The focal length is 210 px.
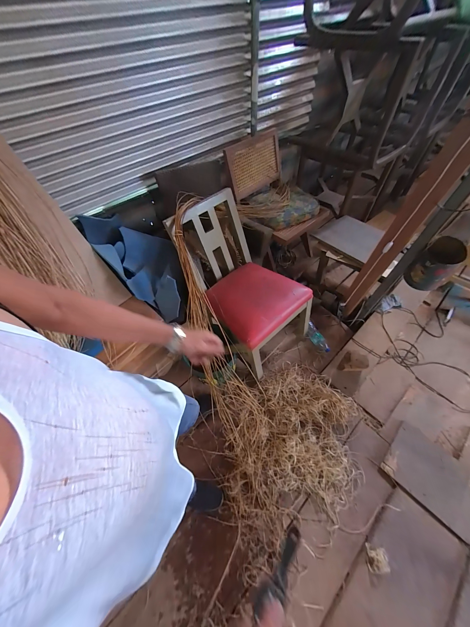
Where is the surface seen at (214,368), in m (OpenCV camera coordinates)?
(-0.103, 0.271, 1.057)

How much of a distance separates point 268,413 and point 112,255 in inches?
49.91

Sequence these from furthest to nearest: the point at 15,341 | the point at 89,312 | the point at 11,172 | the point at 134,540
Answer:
the point at 11,172 → the point at 89,312 → the point at 134,540 → the point at 15,341

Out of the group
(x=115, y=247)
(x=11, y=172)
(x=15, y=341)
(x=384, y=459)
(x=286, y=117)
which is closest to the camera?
(x=15, y=341)

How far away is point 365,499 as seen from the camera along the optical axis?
975 millimetres

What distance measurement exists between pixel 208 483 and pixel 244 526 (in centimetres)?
22.8

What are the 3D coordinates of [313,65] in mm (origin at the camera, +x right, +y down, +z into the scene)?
(547, -1736, 1494)

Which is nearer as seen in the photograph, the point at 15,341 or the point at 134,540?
the point at 15,341

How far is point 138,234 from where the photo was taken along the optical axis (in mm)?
1454

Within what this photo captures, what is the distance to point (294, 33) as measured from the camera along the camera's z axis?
4.247 ft

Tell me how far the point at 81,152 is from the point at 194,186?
627mm

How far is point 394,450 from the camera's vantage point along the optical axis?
3.515ft

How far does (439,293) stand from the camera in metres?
1.544

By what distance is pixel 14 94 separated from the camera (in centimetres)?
83.7

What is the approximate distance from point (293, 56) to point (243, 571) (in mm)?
2786

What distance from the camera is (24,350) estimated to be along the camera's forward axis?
0.649 ft

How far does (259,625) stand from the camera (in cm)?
29.8

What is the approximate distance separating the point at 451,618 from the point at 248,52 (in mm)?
2868

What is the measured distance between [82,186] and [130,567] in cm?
155.7

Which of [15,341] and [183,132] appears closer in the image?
[15,341]

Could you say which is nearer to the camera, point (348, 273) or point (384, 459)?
point (384, 459)

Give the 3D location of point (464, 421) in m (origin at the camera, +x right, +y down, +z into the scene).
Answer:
(1.220, 0.576, 1.137)

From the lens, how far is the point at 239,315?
43.95 inches
